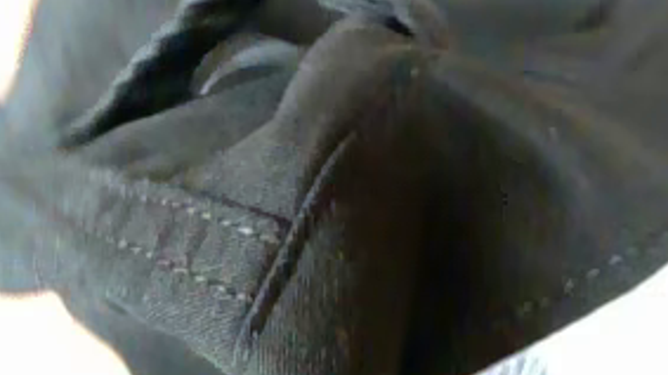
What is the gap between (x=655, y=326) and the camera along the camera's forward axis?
0.811 feet

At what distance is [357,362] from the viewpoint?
8.6cm

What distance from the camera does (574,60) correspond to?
0.878 ft

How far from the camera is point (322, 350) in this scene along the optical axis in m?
0.09

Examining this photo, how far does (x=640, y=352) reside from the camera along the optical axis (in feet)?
0.81

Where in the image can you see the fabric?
[326, 237]

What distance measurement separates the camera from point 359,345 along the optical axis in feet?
0.29

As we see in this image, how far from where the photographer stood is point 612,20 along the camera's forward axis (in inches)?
10.50

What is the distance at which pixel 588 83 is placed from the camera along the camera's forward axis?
0.26 m
